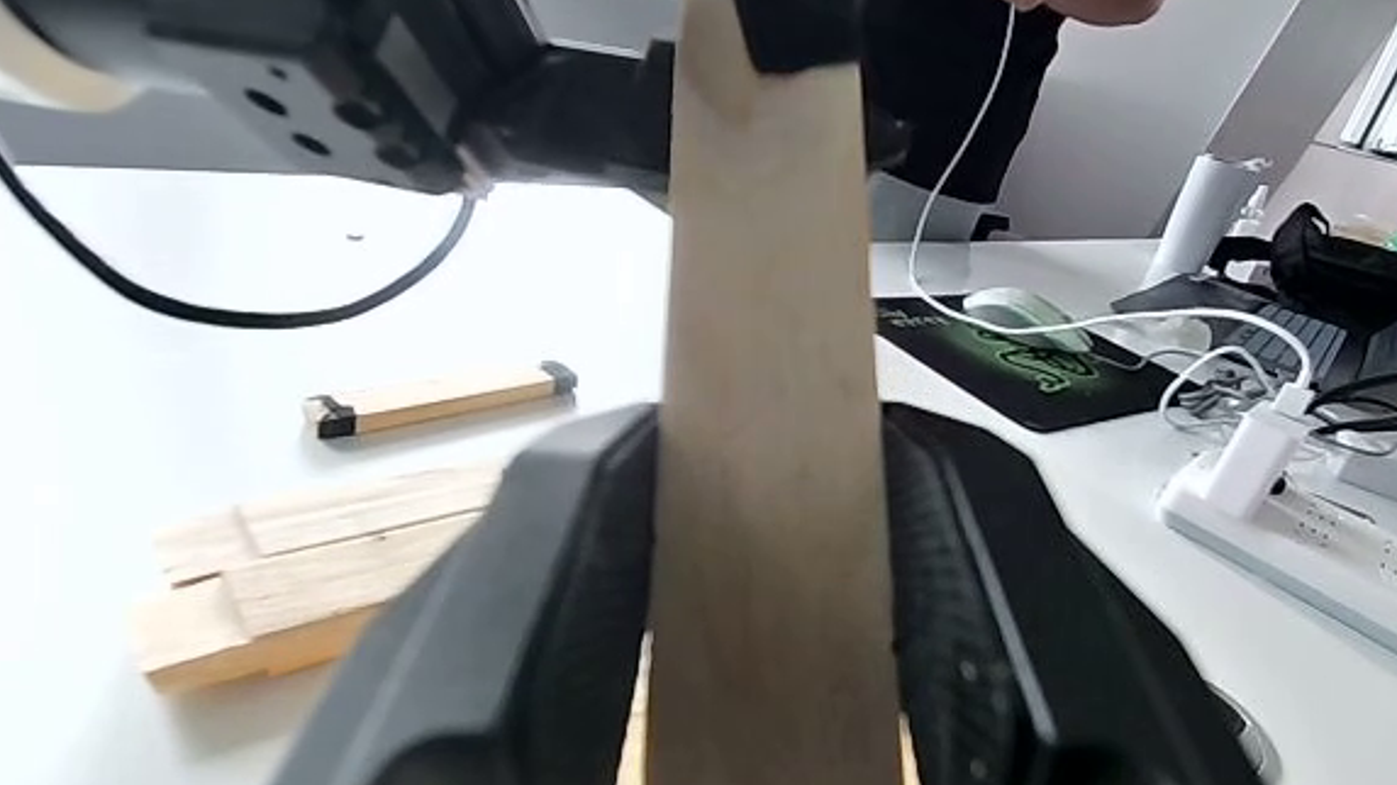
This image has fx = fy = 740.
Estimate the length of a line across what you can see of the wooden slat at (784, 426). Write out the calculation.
Actual size ≈ 2.7 cm
Opposite edges: (661, 426), (878, 426)
Size in pixels = 878 - 661 = 217 px
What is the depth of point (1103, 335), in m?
0.76
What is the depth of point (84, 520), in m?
0.27
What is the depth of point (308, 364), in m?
0.39
